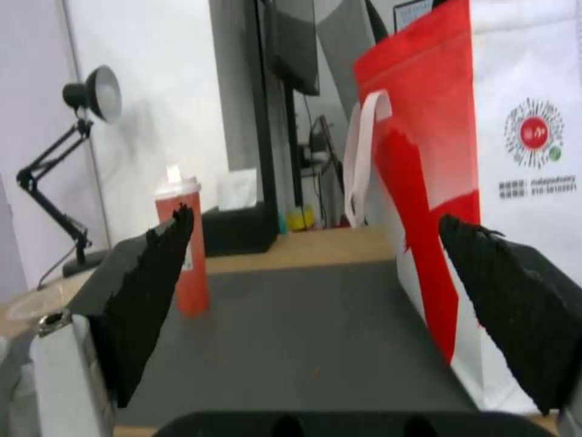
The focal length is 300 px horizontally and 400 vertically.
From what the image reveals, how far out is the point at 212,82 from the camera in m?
0.95

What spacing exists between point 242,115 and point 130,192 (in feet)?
1.53

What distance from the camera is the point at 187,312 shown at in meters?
0.55

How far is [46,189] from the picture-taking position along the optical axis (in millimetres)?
1091

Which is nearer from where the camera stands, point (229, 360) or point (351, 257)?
point (229, 360)

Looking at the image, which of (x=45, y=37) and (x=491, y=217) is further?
(x=45, y=37)

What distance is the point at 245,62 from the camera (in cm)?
114.3

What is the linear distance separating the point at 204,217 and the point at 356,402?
0.62 metres

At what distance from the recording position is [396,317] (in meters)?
0.45

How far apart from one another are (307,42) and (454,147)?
122.3cm

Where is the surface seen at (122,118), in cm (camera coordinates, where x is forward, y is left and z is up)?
(103.8, 60.2, 26.4)

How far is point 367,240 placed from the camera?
771 mm

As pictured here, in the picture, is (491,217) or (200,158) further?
(200,158)

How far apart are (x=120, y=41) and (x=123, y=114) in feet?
0.59

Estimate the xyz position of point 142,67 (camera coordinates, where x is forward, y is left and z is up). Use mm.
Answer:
(992, 506, 384)

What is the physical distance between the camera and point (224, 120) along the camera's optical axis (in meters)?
0.98

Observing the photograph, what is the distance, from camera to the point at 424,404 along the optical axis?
0.30 metres

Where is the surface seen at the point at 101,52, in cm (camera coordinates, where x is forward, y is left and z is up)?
(101.6, 66.3, 43.2)

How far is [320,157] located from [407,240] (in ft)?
7.02

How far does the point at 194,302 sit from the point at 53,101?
0.95 m

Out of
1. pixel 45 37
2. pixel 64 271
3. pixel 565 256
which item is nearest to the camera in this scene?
pixel 565 256

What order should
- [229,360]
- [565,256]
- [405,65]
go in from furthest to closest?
1. [229,360]
2. [405,65]
3. [565,256]

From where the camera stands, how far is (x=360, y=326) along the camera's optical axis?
0.44 meters
